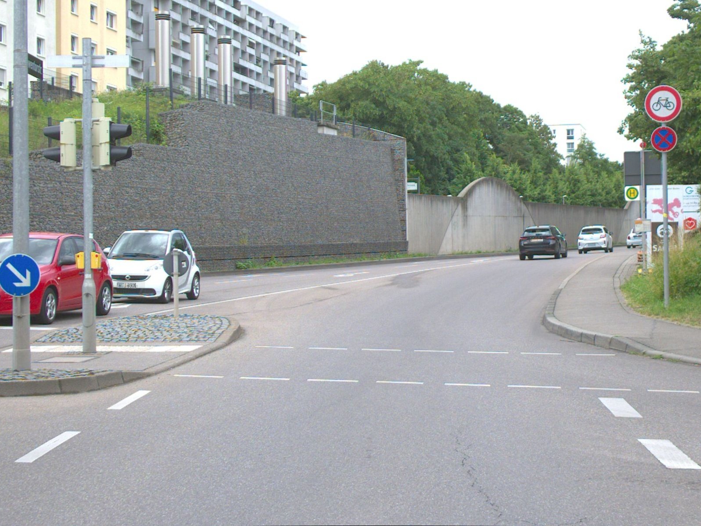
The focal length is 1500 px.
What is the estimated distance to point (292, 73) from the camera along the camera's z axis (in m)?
69.9

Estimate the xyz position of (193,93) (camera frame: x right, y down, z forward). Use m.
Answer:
(-6.07, -6.54, 58.27)

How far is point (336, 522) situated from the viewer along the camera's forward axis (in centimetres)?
801

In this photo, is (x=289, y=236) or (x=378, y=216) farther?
(x=378, y=216)

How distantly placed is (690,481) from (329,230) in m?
55.3

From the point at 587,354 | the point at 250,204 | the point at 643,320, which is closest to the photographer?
the point at 587,354

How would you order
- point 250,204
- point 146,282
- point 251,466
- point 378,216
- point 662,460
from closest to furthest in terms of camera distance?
point 251,466
point 662,460
point 146,282
point 250,204
point 378,216

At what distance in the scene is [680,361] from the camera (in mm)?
18309

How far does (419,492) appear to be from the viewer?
352 inches

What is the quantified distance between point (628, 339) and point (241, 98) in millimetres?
45591

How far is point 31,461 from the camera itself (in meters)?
9.80

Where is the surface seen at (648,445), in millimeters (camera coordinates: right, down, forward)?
(2248, 1366, 11303)

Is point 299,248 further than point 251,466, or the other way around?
point 299,248

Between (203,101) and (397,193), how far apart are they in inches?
793

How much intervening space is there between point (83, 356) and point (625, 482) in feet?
30.2

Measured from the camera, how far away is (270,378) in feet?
50.1

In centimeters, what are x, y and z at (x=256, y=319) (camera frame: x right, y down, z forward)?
(-153, 91, 2435)

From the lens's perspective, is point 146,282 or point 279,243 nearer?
point 146,282

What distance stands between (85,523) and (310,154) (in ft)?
185

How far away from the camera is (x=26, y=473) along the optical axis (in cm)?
933

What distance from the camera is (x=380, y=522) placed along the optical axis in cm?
799

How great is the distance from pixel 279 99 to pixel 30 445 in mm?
63443

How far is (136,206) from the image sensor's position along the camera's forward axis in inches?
1877
